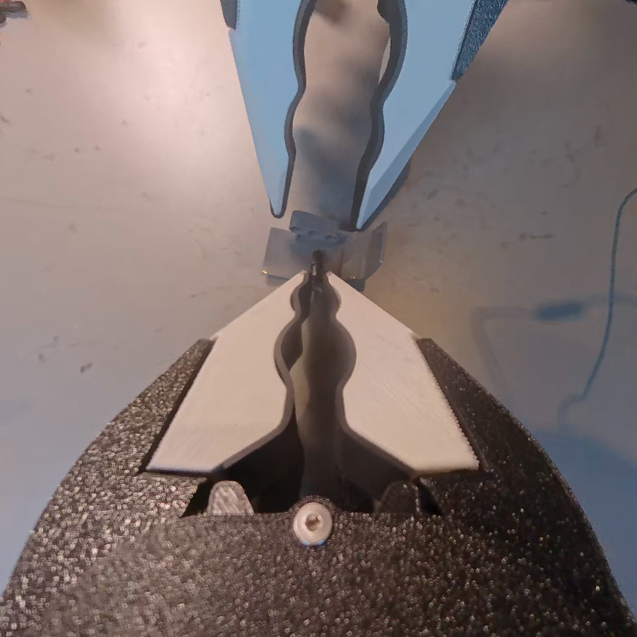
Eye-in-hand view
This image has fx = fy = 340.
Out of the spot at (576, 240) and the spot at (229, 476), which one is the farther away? the spot at (576, 240)
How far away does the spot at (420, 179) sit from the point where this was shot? 6.6in
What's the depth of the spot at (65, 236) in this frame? 6.5in
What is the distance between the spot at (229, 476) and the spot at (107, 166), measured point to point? 7.0in
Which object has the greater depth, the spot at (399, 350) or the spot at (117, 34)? the spot at (117, 34)
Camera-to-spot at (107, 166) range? 6.8in
